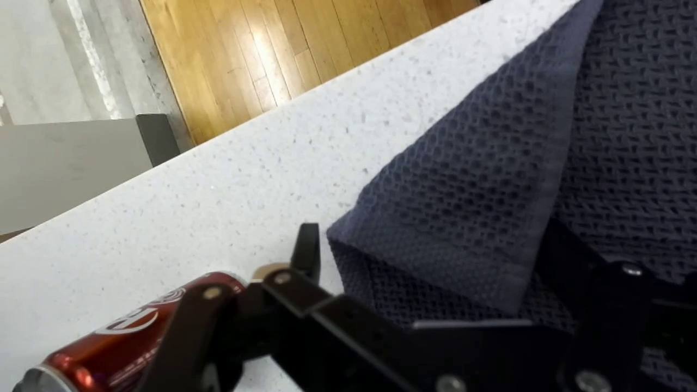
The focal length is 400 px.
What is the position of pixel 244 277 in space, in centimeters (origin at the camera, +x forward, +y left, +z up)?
(24.9, 6.8, -5.4)

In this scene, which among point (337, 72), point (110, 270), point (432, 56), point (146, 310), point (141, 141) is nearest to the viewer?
point (432, 56)

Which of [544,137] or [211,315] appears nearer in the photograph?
[211,315]

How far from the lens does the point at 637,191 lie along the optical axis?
0.145 metres

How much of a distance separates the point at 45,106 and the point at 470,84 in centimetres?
223.8

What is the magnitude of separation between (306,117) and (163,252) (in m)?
0.157

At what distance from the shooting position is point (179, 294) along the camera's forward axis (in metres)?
0.223

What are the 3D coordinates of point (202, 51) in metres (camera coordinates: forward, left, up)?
(1.355, 0.509, 0.477)

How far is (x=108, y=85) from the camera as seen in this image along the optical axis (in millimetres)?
1594

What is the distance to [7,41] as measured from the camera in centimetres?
185.2

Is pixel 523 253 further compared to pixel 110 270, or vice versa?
pixel 110 270

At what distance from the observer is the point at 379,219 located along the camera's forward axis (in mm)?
170

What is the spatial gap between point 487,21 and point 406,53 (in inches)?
1.36

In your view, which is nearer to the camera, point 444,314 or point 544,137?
point 544,137

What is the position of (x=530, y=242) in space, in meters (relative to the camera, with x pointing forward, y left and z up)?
(0.151, -0.067, -0.019)

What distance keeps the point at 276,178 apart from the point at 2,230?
1.142 metres

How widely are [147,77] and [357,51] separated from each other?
2.854 ft

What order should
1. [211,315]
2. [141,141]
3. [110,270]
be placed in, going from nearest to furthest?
[211,315] → [110,270] → [141,141]

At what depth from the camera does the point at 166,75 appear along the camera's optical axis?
144.5 centimetres

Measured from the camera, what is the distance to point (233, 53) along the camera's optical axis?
1.301m

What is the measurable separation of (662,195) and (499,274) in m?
0.063

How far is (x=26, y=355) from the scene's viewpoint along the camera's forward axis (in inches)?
16.70

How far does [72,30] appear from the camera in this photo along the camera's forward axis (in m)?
1.625
